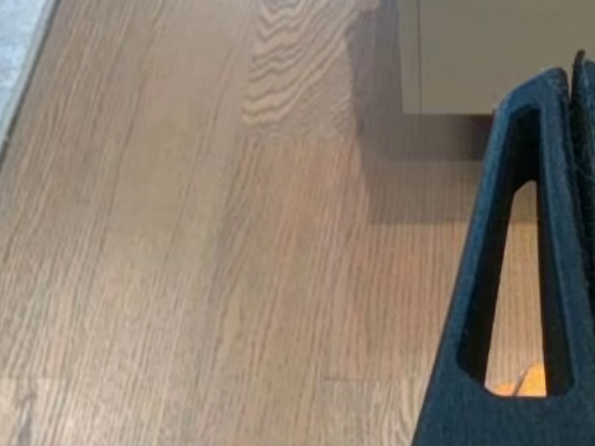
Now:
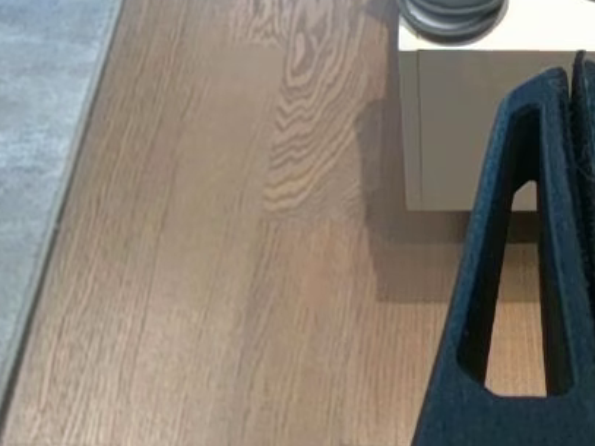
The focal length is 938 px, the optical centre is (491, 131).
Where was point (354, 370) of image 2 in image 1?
[342, 296]
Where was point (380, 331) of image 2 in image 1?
[372, 254]
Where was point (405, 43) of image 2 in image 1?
out of view
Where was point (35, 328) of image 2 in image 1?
out of view
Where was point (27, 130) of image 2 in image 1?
out of view
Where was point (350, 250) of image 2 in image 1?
[339, 166]
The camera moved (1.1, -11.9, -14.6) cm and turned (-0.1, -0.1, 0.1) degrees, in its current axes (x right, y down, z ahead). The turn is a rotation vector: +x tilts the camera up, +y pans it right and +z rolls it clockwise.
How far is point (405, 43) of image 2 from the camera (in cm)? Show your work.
Match in image 1: out of view, so can't triangulate
Depth by eye ≈ 94.1 cm
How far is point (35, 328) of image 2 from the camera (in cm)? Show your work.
Match in image 1: out of view, so can't triangulate
Depth by eye ≈ 116.5 cm
